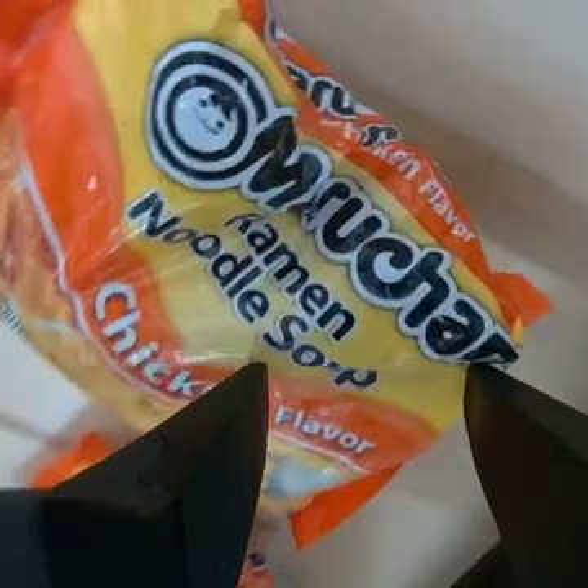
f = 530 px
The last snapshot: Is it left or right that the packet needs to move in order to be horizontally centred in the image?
Right
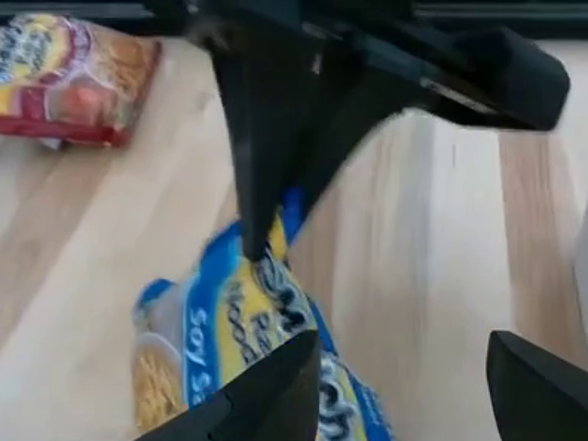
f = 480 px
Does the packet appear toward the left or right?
Left
